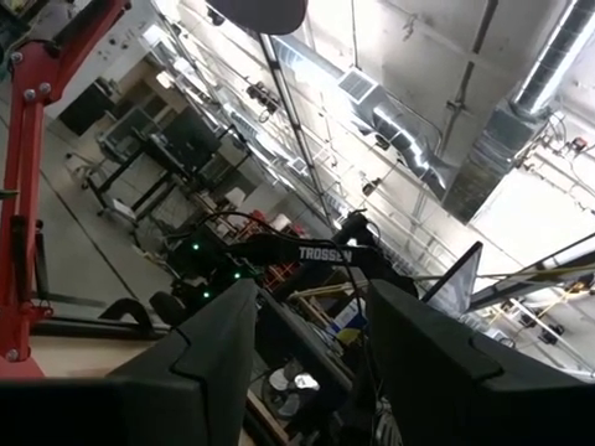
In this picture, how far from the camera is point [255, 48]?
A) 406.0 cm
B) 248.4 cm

A

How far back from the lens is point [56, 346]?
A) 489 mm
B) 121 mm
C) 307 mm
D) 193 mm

A

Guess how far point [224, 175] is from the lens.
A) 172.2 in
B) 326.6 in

A

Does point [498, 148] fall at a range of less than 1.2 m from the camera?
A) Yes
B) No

B

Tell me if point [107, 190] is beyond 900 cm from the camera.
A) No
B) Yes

A

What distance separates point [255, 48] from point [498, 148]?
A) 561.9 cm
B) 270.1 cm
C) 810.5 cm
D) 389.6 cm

B

